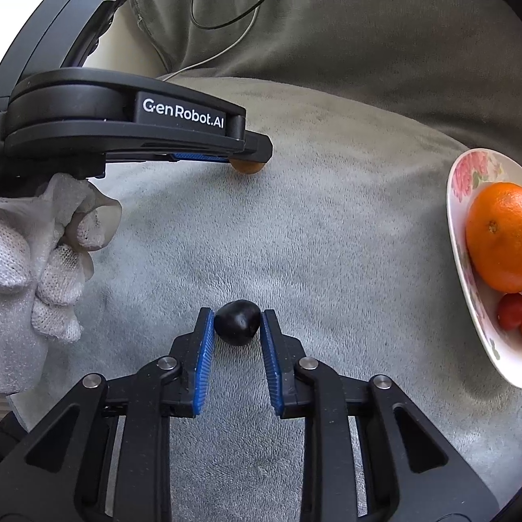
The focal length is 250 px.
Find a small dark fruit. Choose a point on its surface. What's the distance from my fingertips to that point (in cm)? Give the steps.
Where the fingertips would meet: pixel (236, 321), depth ≈ 12.9 cm
Small dark fruit: pixel (237, 319), depth ≈ 11.4 cm
Forward = object depth - fingertip depth = 11.4 - 12.9 = -1.5 cm
Right of the fingertips ≈ 0.1 cm
Down from the fingertips ≈ -0.5 cm
Total distance = sqrt(forward^2 + right^2 + down^2) = sqrt((-1.5)^2 + 0.1^2 + (-0.5)^2) = 1.6 cm
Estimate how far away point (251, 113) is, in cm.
20.6
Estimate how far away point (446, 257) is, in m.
0.117
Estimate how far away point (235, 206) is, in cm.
17.1
